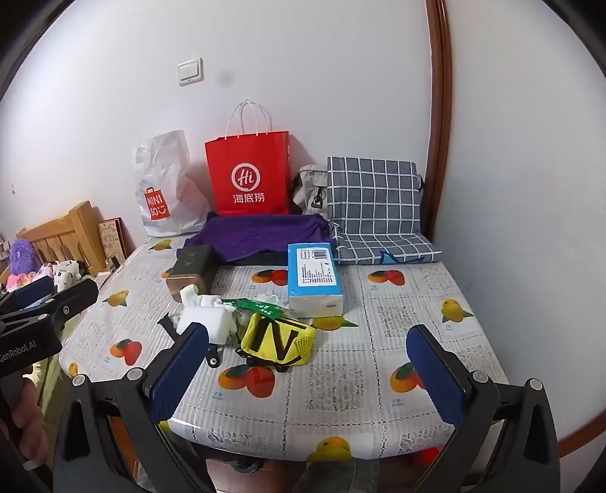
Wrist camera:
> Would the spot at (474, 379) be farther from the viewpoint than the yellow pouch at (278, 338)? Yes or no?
no
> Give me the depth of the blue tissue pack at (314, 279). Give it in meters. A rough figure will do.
Somewhere near 0.39 meters.
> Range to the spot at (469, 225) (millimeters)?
Maybe 556 millimeters.
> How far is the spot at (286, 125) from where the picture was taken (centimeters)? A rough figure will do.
64 centimeters or so.
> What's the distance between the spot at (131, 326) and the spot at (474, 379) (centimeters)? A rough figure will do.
That's roughly 52 centimeters.
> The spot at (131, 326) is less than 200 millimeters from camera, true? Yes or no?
no
